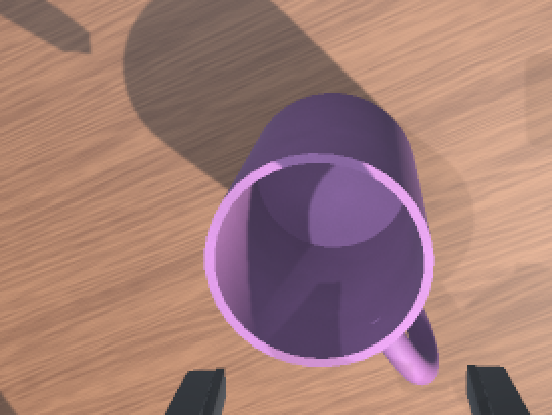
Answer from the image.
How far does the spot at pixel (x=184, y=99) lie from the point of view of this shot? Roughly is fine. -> Approximately 304 millimeters
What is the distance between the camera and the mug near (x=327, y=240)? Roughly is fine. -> Approximately 314 millimeters
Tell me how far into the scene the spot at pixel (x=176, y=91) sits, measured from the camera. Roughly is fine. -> Approximately 303 millimeters
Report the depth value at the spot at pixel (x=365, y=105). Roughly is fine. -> Approximately 282 millimeters
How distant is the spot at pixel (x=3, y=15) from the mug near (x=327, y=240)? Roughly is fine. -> Approximately 167 millimeters
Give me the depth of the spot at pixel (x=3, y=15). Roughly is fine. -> Approximately 300 millimeters
